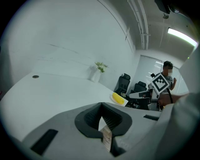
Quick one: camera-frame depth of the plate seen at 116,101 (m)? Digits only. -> 0.380
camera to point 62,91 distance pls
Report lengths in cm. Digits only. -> 26.5
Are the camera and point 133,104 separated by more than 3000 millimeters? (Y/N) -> N
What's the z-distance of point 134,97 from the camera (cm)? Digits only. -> 19.2
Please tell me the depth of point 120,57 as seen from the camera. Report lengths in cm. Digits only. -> 115.5
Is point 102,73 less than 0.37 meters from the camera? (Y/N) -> N
